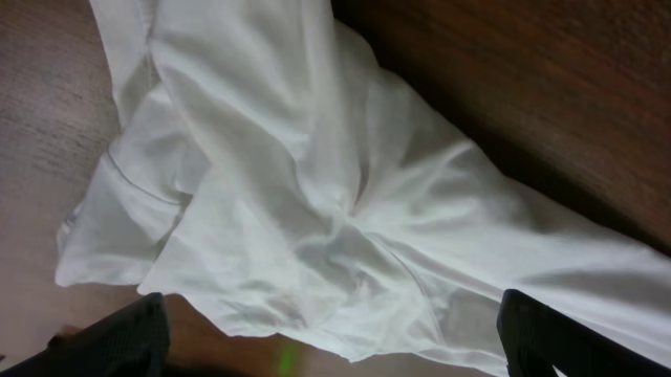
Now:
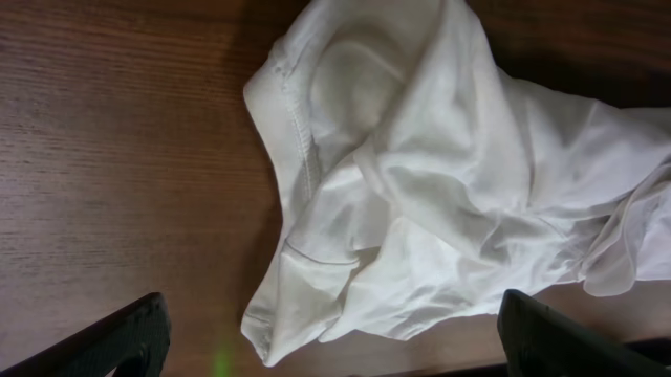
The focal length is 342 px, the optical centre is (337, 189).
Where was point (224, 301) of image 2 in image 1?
hidden
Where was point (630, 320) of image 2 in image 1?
out of view
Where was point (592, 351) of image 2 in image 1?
on the gripper
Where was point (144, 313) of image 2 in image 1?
on the gripper
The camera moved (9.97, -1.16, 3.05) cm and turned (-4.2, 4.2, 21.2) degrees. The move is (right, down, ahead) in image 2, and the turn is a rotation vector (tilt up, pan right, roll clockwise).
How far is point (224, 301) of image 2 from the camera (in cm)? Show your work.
Match in image 1: hidden, so can't triangulate
Depth by eye ≈ 21.4 cm
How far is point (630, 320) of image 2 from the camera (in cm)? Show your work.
Match in image 1: out of view, so can't triangulate
Depth by eye ≈ 38.3 cm
